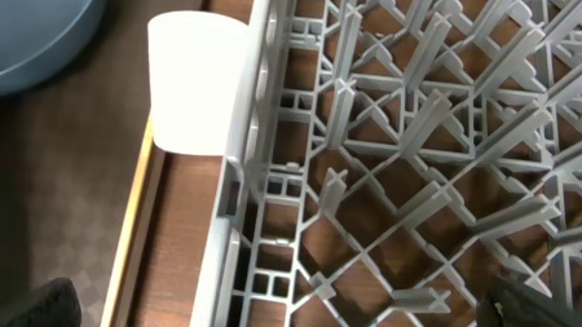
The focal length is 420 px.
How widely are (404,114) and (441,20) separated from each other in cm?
8.1

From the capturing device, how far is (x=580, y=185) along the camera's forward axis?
294 millimetres

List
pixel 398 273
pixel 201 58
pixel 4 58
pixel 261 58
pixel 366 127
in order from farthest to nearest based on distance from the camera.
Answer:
pixel 4 58 > pixel 366 127 > pixel 398 273 > pixel 201 58 > pixel 261 58

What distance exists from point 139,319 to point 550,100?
1.084 ft

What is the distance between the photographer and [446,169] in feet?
0.998

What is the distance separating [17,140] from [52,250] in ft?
0.317

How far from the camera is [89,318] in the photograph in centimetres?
27.9

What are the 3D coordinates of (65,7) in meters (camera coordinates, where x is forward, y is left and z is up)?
(0.356, 0.198, 0.137)

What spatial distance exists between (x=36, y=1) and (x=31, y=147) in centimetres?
14.0

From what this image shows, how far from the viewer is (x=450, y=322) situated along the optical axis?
279mm

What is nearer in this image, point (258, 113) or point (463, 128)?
point (258, 113)

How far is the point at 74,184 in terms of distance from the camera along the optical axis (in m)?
0.310

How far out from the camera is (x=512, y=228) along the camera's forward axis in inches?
10.14

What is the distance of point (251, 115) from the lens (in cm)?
22.7

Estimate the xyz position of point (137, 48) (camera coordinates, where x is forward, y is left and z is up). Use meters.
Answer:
(0.349, 0.130, 0.098)

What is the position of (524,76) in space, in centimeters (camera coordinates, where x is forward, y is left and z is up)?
(32.2, -17.5, 6.5)

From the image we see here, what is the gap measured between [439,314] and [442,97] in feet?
0.476

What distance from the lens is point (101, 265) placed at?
11.43 inches

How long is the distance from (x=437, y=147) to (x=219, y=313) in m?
0.197

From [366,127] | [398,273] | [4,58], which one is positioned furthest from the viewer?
[4,58]

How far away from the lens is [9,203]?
0.305 m
